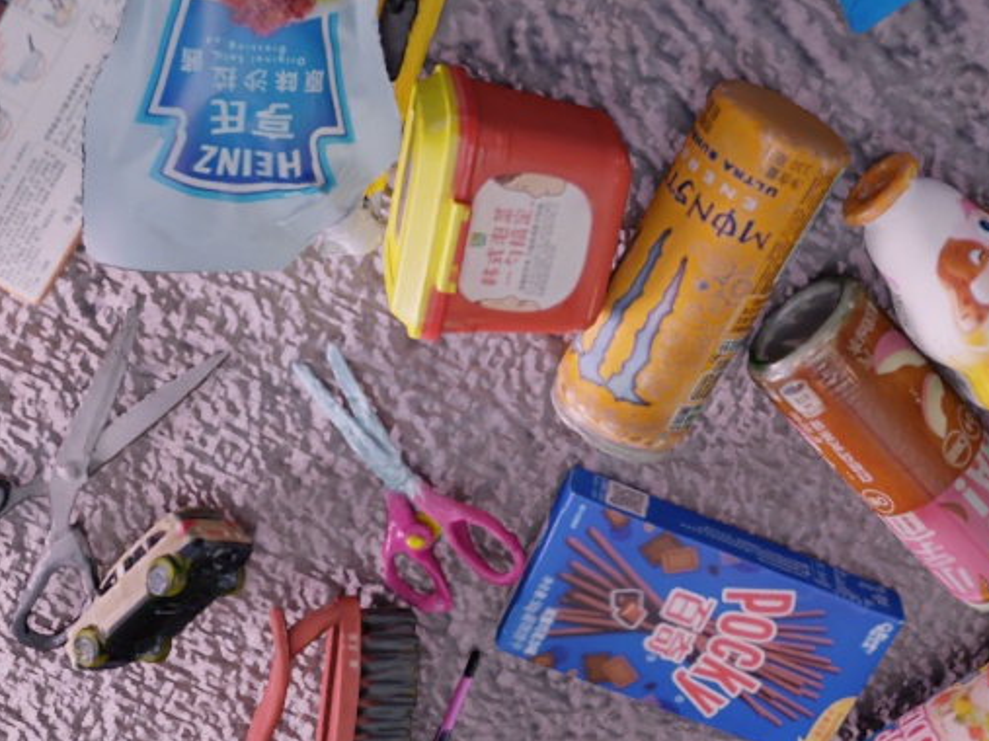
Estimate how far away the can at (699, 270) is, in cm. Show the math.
Edge pixels: (793, 101), (593, 447)
Real span parallel to the image plane ≈ 15.3 cm
Span in pixels = √((793 - 593)² + (447 - 101)²) = 400 px
Focal length ≈ 1790 px
Distance = focal length × real span / span in pixels = 1790 × 15.3 / 400 = 68.5 cm
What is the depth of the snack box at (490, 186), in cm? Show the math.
Edge pixels: (456, 65), (456, 333)
Real span parallel to the image plane ≈ 10.0 cm
Span in pixels = 333 - 65 = 268 px
Distance = focal length × real span / span in pixels = 1790 × 10.0 / 268 = 66.8 cm
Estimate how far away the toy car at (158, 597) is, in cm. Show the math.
Edge pixels: (76, 668), (236, 517)
Real span parallel to the image plane ≈ 9.2 cm
Span in pixels = √((236 - 76)² + (668 - 517)²) = 220 px
Distance = focal length × real span / span in pixels = 1790 × 9.2 / 220 = 74.9 cm
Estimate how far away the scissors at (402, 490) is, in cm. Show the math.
Edge pixels: (294, 363), (506, 586)
Real span parallel to the image plane ≈ 12.7 cm
Span in pixels = √((506 - 294)² + (586 - 363)²) = 308 px
Distance = focal length × real span / span in pixels = 1790 × 12.7 / 308 = 73.8 cm
